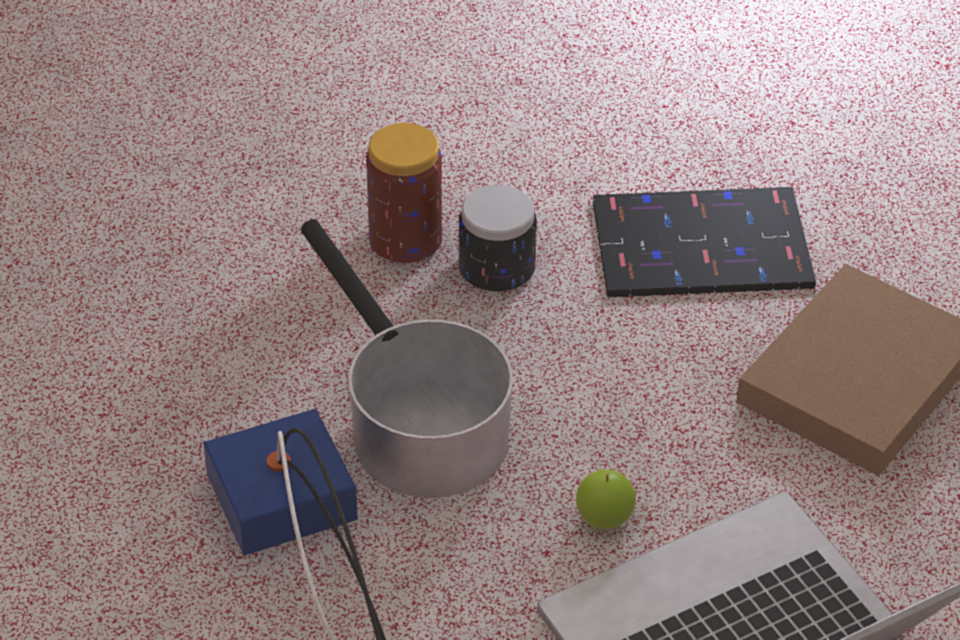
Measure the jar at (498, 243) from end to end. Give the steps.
Physical span ~ 11.9 cm
Endpoints: (498, 185), (498, 291)
Span in the image = 291 - 185 = 106 px
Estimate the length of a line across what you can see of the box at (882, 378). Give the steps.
Physical span ~ 18.3 cm
Endpoints: (785, 328), (936, 406)
Span in the image = sqrt((936 - 785)**2 + (406 - 328)**2) = 170 px
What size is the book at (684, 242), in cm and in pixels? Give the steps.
Physical span ~ 23.8 cm
Endpoints: (599, 246), (804, 237)
Span in the image = sqrt((804 - 599)**2 + (246 - 237)**2) = 205 px
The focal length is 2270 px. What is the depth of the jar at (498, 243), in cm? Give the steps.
Depth = focal length * physical span / span in the image = 2270 * 11.9 / 106 = 254.8 cm
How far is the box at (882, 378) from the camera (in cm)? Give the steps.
Depth = focal length * physical span / span in the image = 2270 * 18.3 / 170 = 244.4 cm
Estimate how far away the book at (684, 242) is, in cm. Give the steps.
Depth = focal length * physical span / span in the image = 2270 * 23.8 / 205 = 263.5 cm
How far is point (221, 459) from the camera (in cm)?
232.6
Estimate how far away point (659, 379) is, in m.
2.486
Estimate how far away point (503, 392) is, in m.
2.408
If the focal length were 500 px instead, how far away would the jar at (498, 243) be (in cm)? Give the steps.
Depth = focal length * physical span / span in the image = 500 * 11.9 / 106 = 56.1 cm
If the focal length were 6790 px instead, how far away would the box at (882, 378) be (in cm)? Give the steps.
Depth = focal length * physical span / span in the image = 6790 * 18.3 / 170 = 730.9 cm
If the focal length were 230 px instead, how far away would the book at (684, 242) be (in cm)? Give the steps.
Depth = focal length * physical span / span in the image = 230 * 23.8 / 205 = 26.7 cm
